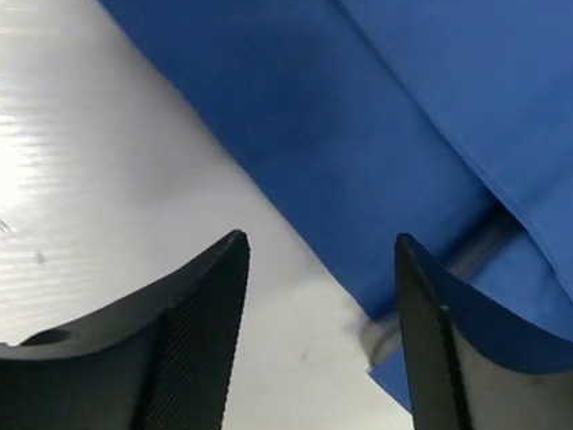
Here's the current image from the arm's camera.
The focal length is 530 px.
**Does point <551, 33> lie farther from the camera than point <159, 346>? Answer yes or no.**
Yes.

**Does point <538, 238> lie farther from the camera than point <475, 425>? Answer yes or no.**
Yes.

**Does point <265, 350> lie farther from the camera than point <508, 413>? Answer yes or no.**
Yes.

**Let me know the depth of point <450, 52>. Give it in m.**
0.184

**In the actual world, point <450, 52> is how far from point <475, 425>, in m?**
0.152

